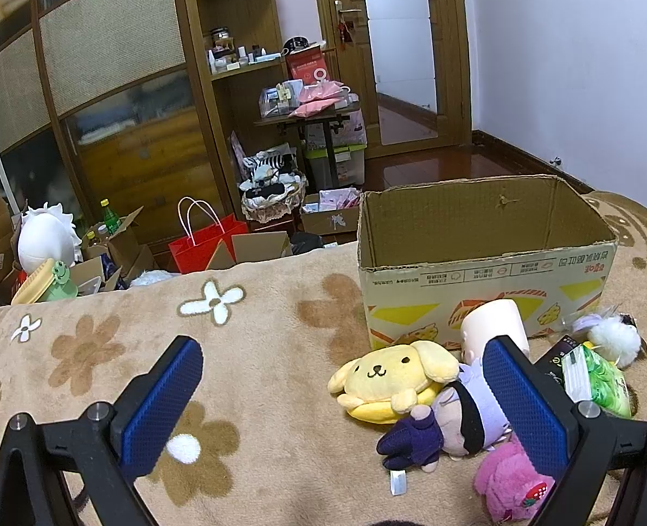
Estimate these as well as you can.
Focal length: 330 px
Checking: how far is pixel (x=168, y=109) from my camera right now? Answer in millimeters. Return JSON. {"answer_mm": 1176}
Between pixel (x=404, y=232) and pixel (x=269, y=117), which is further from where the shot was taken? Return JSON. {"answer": "pixel (x=269, y=117)"}
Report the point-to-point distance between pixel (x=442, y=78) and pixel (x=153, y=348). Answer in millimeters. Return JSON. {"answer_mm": 2079}
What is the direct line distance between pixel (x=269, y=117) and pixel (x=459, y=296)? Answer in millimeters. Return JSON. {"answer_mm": 1128}
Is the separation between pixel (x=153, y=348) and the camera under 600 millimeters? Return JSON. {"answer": true}
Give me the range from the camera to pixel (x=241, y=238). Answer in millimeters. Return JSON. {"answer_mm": 917}
